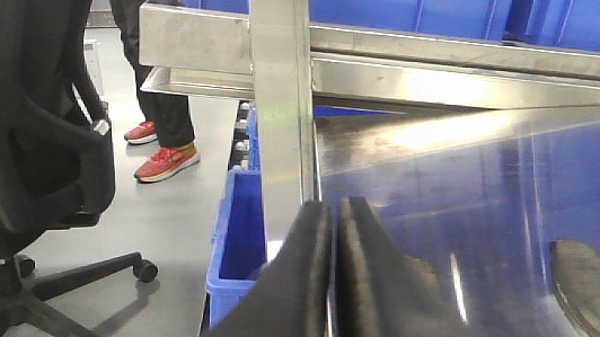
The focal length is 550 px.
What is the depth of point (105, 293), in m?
1.47
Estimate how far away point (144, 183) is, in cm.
201.7
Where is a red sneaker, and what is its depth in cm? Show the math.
Pixel: (168, 161)
Edges: (136, 176), (195, 147)
Apparent size = √((195 - 136)² + (176 - 147)²) = 66 px
True size ≈ 24.0 cm
Distance from the camera = focal length · true size / apparent size = 550 · 24.0 / 66 = 200.0 cm
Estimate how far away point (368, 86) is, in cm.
63.7
